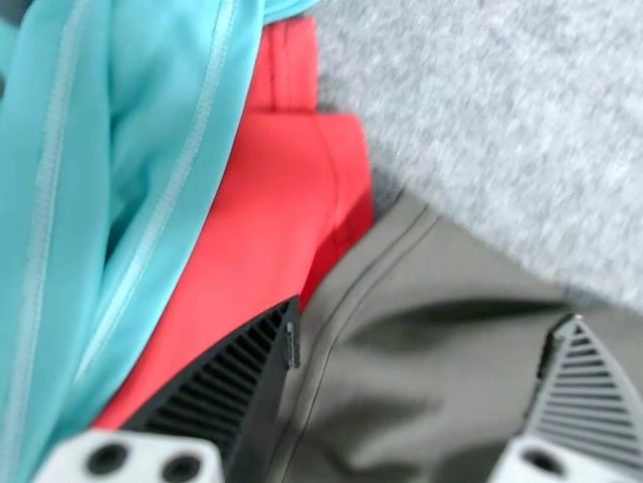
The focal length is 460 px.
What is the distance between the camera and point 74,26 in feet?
0.460

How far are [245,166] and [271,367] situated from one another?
0.080 m

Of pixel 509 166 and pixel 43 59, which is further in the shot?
pixel 509 166

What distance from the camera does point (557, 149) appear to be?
0.197 meters

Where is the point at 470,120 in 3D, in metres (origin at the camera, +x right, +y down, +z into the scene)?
(0.066, -0.050, 0.192)

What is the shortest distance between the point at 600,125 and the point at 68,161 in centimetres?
20.7

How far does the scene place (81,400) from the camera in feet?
0.489

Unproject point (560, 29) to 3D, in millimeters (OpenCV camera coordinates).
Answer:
(100, -84, 184)

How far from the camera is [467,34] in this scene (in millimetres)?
180

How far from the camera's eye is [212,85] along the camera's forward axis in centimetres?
15.3

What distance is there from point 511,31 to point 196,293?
159mm

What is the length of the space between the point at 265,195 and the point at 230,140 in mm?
23

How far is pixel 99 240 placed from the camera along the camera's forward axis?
0.481ft

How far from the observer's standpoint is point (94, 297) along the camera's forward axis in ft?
0.484

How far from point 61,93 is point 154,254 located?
0.057m

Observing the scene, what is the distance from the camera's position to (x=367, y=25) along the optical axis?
17.3cm

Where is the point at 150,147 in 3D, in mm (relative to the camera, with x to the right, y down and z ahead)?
(-55, -31, 153)

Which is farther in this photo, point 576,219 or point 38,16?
point 576,219

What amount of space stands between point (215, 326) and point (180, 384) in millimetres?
74

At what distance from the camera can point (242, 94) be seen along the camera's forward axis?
6.09 inches
